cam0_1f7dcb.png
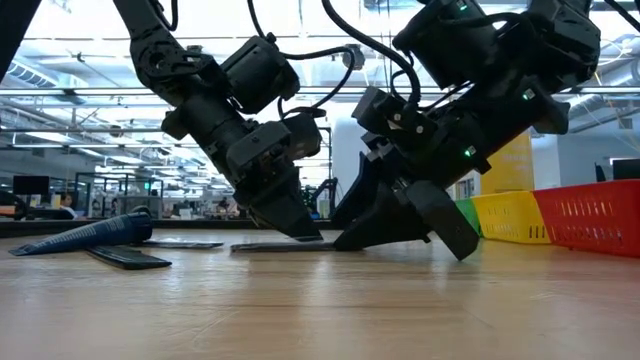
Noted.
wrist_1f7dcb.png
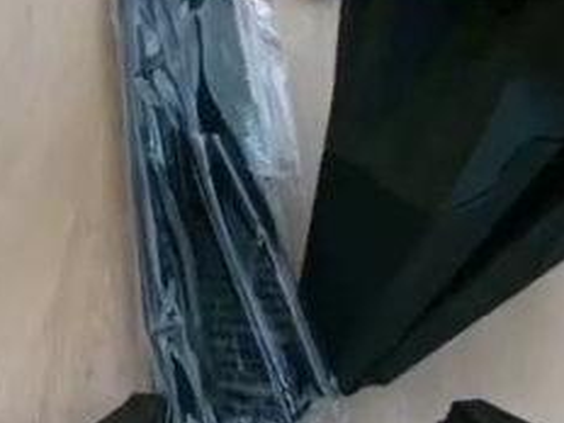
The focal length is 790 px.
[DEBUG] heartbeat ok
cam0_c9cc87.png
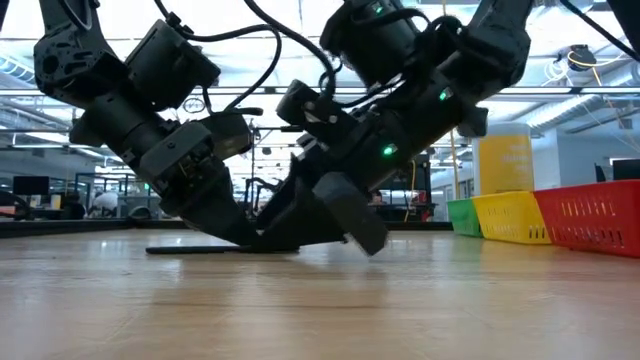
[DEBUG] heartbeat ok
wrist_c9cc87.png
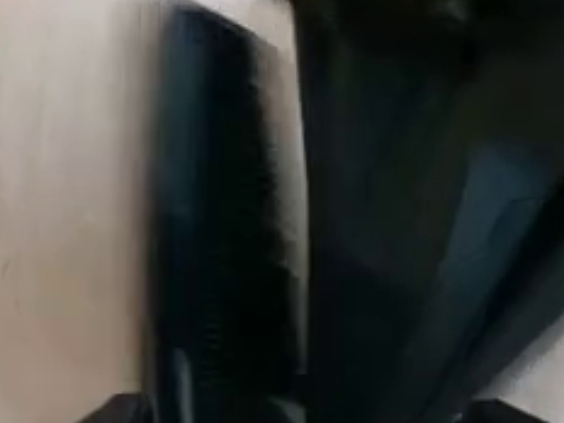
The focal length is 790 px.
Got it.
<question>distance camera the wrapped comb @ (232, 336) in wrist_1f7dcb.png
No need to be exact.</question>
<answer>5 inches.</answer>
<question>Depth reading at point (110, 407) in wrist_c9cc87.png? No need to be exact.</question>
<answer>4 inches.</answer>
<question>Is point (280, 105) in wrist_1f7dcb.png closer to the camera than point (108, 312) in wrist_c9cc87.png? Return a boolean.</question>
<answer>False</answer>
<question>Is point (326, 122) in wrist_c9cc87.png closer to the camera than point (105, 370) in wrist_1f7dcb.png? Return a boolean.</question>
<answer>False</answer>
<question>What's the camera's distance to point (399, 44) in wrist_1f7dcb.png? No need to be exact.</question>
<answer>5 inches.</answer>
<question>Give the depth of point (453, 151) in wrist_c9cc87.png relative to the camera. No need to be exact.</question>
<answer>5 inches.</answer>
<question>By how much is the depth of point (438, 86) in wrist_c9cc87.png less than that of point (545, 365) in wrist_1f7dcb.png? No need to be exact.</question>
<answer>2 inches.</answer>
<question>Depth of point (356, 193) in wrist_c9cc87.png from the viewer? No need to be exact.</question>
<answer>5 inches.</answer>
